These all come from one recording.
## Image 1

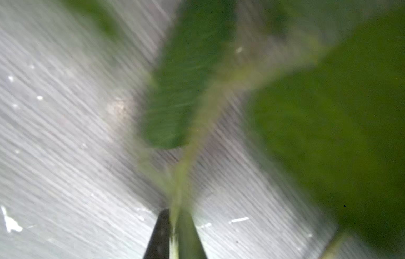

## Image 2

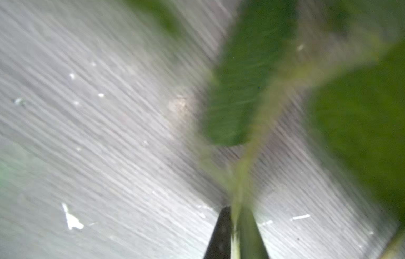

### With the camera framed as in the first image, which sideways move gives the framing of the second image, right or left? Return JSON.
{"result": "left"}

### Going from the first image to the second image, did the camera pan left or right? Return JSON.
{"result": "left"}

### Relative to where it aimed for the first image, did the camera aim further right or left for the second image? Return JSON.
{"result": "left"}

